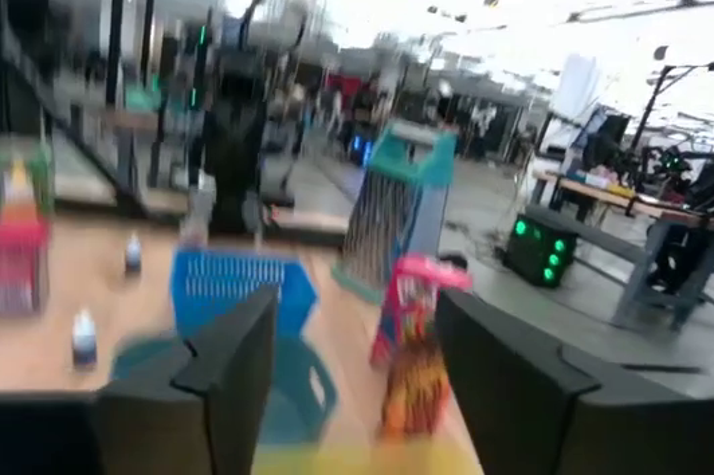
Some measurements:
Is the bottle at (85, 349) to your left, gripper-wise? Yes
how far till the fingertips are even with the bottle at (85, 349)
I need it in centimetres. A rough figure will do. 21 cm
